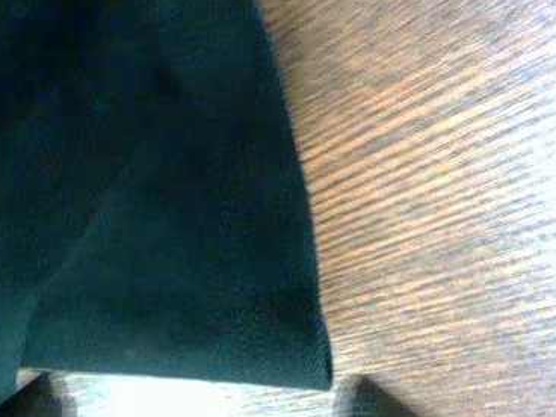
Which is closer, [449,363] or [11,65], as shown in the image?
[11,65]

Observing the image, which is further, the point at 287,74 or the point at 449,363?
the point at 449,363

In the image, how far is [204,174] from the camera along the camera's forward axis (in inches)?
4.49

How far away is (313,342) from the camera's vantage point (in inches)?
5.14

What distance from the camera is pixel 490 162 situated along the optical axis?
105 millimetres

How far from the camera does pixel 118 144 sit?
0.11 metres

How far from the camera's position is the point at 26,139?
117 mm

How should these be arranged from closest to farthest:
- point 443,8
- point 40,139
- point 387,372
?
point 443,8 < point 40,139 < point 387,372

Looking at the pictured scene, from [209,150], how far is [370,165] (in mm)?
36

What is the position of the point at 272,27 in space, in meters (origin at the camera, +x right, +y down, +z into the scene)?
(-0.001, -0.037, 0.101)

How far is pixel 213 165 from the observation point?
11.3 cm

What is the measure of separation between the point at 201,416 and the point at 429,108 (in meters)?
0.12

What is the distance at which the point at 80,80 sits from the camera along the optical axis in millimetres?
108

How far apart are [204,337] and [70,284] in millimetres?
42

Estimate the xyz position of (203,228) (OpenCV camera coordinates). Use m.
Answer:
(-0.019, 0.005, 0.120)

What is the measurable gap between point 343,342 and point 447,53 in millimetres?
76

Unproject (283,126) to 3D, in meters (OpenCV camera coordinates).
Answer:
(0.001, -0.018, 0.108)

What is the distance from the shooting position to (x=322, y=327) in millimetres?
131

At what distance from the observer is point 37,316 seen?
0.14 meters

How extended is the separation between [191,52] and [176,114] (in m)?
0.01

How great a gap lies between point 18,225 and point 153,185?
4.5 centimetres

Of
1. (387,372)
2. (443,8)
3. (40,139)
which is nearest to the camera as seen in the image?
(443,8)

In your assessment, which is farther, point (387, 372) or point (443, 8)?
point (387, 372)
